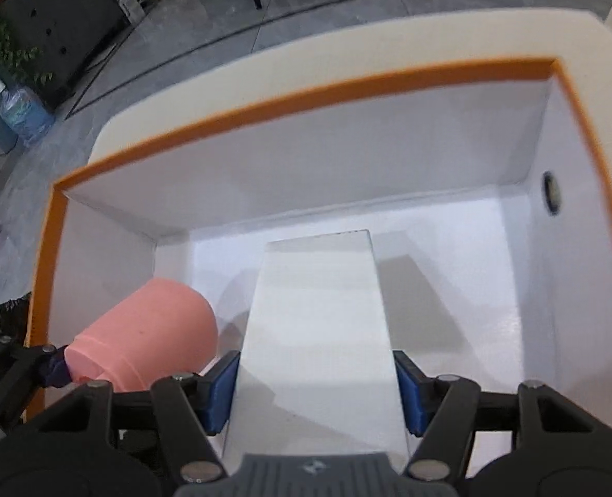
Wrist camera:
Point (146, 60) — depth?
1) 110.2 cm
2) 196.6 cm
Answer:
2)
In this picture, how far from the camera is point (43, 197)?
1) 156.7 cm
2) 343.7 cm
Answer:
1)
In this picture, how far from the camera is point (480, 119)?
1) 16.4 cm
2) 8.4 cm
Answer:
1)
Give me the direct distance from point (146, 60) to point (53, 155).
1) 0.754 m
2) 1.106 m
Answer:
1)
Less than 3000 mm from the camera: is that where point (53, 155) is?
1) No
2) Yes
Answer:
2)
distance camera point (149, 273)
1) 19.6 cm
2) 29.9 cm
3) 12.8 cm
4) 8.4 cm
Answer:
2)
